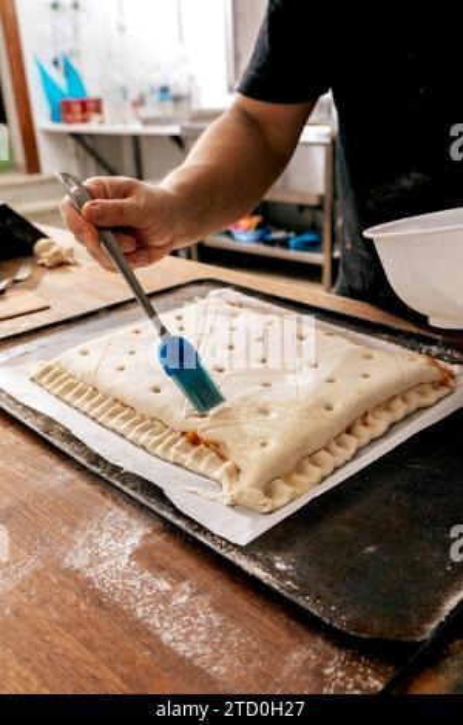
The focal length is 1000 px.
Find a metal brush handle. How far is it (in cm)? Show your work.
Location: (111, 249)
Edges: (59, 171), (167, 335)
Size in pixels = sqrt((167 - 59)^2 + (335 - 171)^2) = 196 px
Physical size: about 18.5 cm
Depth = focal length * physical size / size in pixels = 1000 * 18.5 / 196 = 94.4 cm
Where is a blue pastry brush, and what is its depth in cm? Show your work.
Location: (170, 344)
Edges: (65, 175), (210, 409)
Size in pixels = sqrt((210 - 65)^2 + (409 - 175)^2) = 275 px
Physical size: about 24.1 cm
Depth = focal length * physical size / size in pixels = 1000 * 24.1 / 275 = 87.6 cm
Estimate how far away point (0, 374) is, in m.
1.000
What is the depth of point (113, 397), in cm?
92.7
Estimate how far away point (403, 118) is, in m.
1.071
